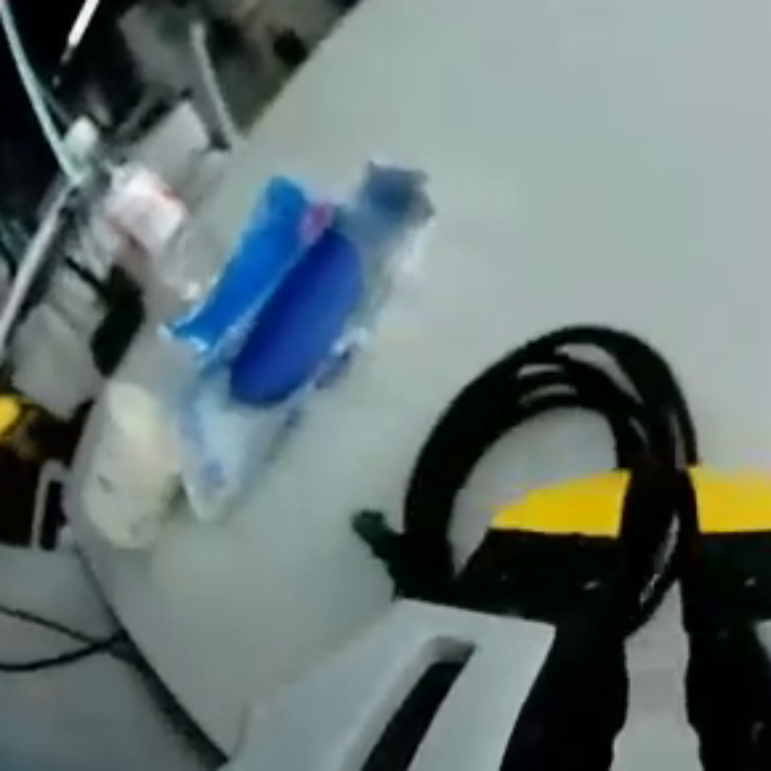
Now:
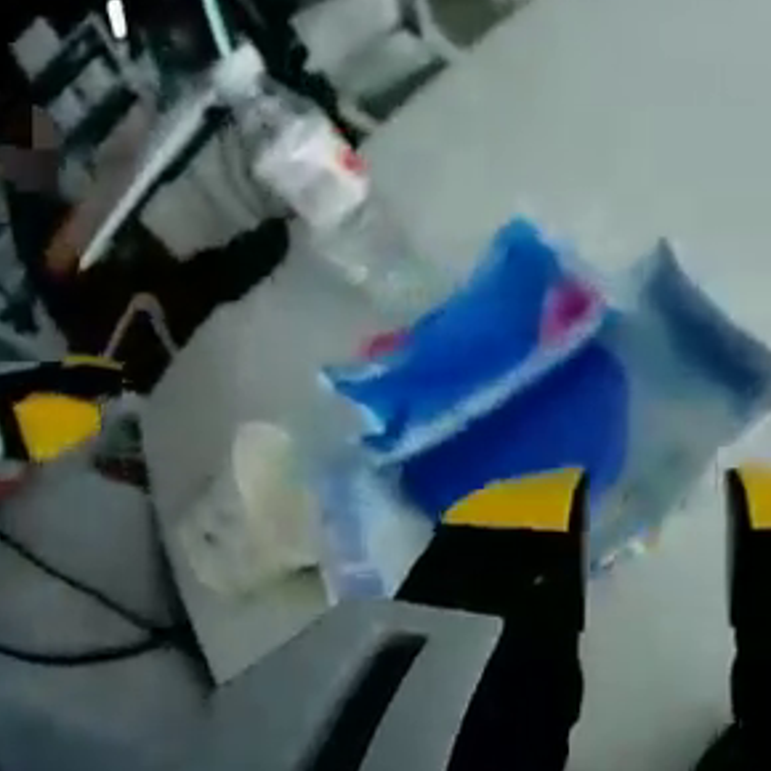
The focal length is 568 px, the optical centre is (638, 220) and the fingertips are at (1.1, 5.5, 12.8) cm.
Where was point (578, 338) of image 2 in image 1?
[318, 233]
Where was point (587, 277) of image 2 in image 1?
[325, 199]
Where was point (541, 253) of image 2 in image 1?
[293, 194]
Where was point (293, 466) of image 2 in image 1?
[158, 413]
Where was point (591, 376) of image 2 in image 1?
[330, 252]
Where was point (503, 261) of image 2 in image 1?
[269, 209]
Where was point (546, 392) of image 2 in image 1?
[302, 272]
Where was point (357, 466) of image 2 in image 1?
[199, 391]
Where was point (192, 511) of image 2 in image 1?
[89, 464]
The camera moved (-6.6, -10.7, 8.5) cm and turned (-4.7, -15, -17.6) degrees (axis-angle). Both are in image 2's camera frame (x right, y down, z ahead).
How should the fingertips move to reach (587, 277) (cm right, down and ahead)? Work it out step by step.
Same point in image 1: (325, 199)
Lens distortion: too large to triangulate
Depth by eye: about 24.9 cm
Right of the camera = (x - centre x) * depth / focal length = (587 - 638) * 24.9 / 568 = -2.2 cm
Down from the camera = (y - centre y) * depth / focal length = (277 - 220) * 24.9 / 568 = 2.5 cm
Offset = (right, down, depth) - fingertips = (-2.2, 2.5, 24.9) - (1.1, 5.5, 12.8) = (-3.3, -3.0, 12.1) cm
Between the fingers? no
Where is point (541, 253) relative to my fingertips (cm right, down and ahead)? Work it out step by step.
Same point in image 1: (293, 194)
Lens distortion: too large to triangulate
Depth by eye: about 24.6 cm
Right of the camera = (x - centre x) * depth / focal length = (541 - 638) * 24.6 / 568 = -4.2 cm
Down from the camera = (y - centre y) * depth / focal length = (253 - 220) * 24.6 / 568 = 1.4 cm
Offset = (right, down, depth) - fingertips = (-4.2, 1.4, 24.6) - (1.1, 5.5, 12.8) = (-5.3, -4.1, 11.8) cm
Between the fingers? no
